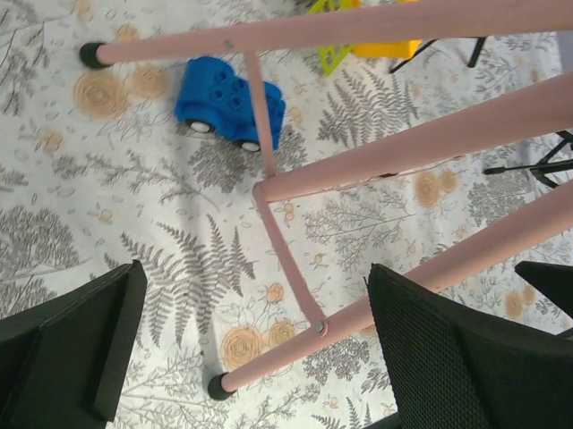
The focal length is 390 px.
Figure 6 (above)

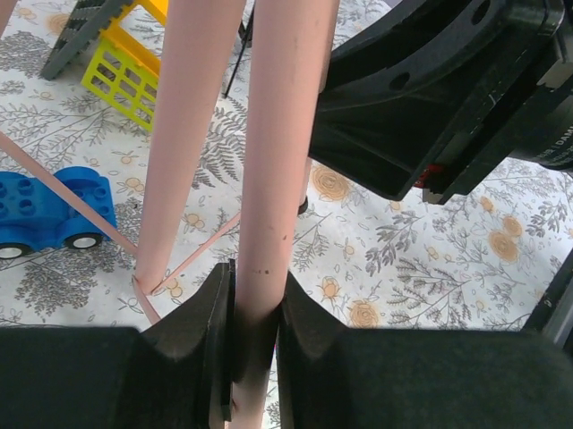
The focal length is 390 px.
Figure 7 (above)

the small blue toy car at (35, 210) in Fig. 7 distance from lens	24 centimeters
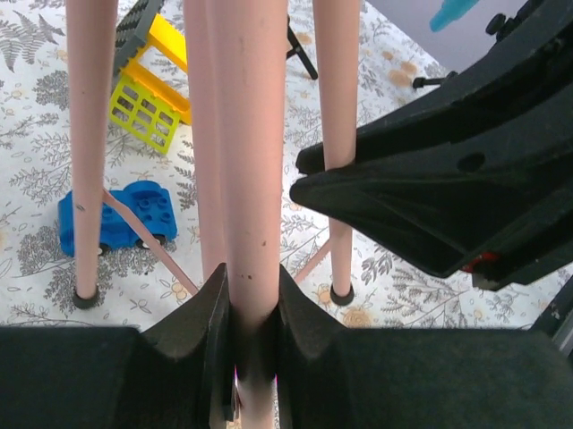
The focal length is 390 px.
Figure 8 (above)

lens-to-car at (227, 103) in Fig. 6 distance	30 centimeters
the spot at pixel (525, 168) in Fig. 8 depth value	12 centimeters
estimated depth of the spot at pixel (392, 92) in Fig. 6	46 centimeters
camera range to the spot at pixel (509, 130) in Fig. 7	14 centimeters
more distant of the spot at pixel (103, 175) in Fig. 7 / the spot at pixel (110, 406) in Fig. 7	the spot at pixel (103, 175) in Fig. 7
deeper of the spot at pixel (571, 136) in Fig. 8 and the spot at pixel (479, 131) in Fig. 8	the spot at pixel (479, 131) in Fig. 8
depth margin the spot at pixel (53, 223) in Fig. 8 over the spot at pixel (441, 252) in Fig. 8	15 centimeters
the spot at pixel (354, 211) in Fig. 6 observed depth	41 centimeters
